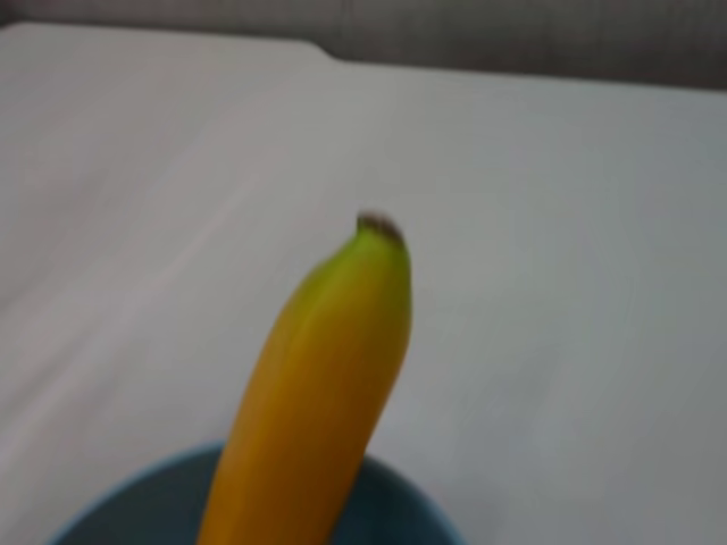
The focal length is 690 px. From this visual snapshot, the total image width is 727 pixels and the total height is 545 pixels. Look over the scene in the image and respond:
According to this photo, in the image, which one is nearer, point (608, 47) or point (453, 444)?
point (453, 444)

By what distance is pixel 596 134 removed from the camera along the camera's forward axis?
41.8 centimetres

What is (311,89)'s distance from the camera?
1.714 ft

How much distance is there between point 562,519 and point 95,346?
25.2cm

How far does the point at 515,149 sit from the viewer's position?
16.73 inches

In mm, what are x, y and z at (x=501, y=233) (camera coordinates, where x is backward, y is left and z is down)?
(-376, -71, -22)

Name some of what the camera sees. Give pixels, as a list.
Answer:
- banana [324,375]
- bowl [125,511]

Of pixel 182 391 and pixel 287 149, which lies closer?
pixel 182 391

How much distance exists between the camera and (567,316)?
328 millimetres

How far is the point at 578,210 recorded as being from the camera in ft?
1.24

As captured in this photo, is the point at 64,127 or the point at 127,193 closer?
the point at 127,193

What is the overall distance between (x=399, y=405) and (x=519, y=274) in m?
0.10

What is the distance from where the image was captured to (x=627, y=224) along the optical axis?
36.2cm

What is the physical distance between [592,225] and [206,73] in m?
0.36

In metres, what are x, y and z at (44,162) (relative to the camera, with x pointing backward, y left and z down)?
(-0.521, 0.245, -0.083)

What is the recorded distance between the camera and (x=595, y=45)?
0.46 m

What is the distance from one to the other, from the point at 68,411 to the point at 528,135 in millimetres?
305

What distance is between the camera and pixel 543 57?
19.05 inches
